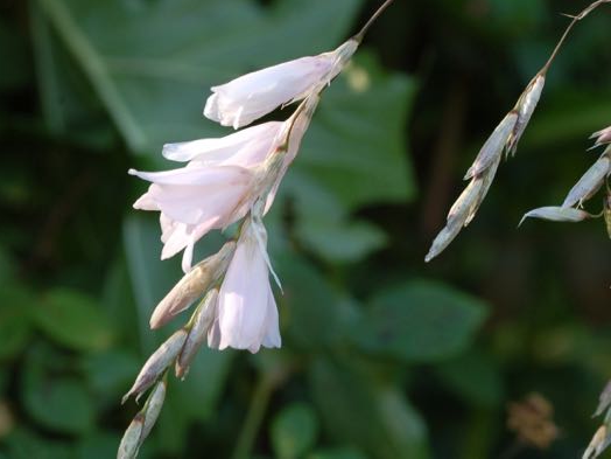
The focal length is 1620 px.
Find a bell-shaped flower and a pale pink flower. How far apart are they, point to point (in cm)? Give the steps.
Bell-shaped flower: at (274, 87), depth: about 38.4 cm
Pale pink flower: at (204, 183), depth: about 37.3 cm
Gap in the image plane: about 2.8 cm
Depth gap = 38.4 - 37.3 = 1.1 cm
Total distance = sqrt(gap in the image plane^2 + depth gap^2) = sqrt(2.8^2 + 1.1^2) = 3.0 cm
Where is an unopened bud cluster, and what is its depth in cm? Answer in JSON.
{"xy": [487, 166], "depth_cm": 37.0}
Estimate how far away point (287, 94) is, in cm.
38.5
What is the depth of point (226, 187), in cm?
37.4
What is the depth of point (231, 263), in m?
0.378
